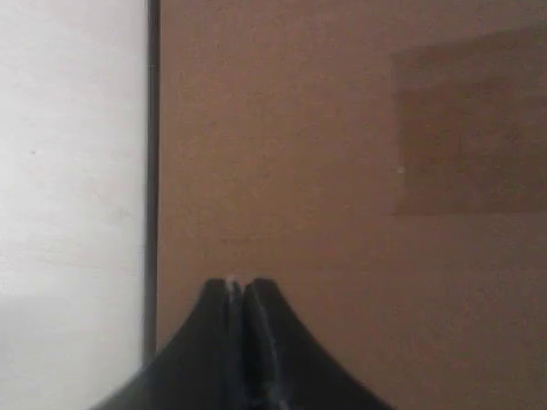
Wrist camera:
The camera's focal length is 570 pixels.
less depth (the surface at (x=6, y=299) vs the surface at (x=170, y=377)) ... surface at (x=170, y=377)
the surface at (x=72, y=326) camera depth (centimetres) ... 19.8
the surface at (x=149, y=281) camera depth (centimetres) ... 23.2
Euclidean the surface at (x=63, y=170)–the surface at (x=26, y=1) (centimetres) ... 5.9
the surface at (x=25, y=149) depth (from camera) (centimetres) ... 18.8
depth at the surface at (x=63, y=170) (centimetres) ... 20.1
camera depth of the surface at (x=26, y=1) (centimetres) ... 19.5
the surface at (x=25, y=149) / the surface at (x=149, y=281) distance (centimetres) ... 7.4
